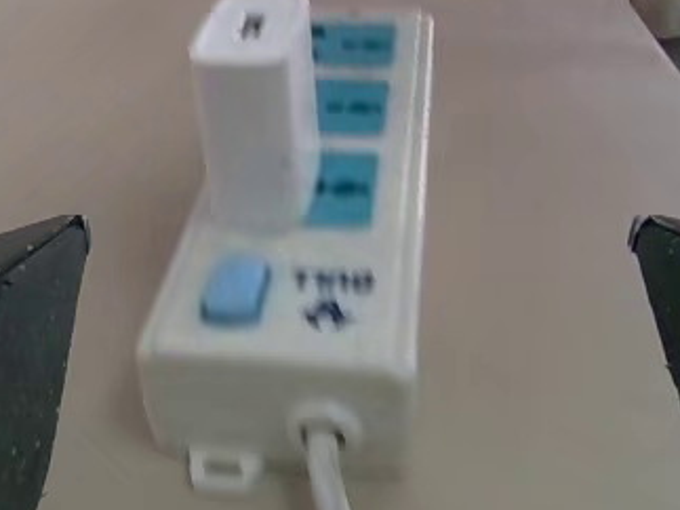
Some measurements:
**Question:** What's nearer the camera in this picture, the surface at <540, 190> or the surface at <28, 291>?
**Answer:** The surface at <28, 291>.

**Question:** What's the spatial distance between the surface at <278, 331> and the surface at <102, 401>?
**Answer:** 58 millimetres.

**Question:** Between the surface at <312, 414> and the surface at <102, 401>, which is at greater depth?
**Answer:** The surface at <102, 401>.

